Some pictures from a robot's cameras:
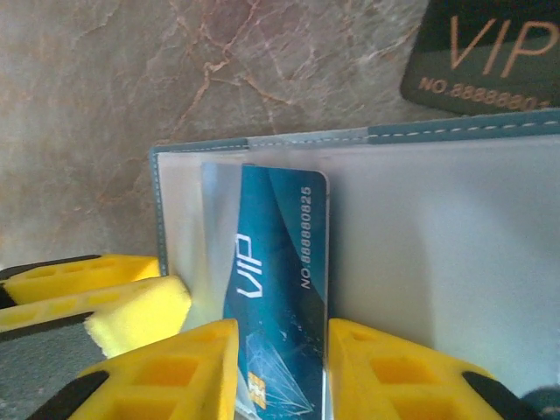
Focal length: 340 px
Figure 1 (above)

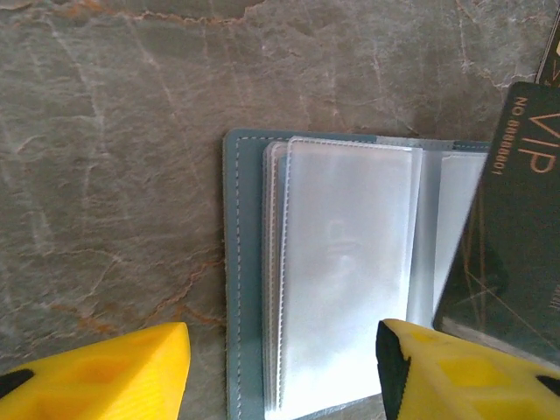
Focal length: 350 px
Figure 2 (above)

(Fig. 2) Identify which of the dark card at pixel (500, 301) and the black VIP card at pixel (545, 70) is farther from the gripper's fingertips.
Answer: The black VIP card.
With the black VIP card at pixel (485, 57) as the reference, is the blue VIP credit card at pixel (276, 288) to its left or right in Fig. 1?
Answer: Left.
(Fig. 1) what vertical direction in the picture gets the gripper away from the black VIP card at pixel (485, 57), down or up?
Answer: Down.
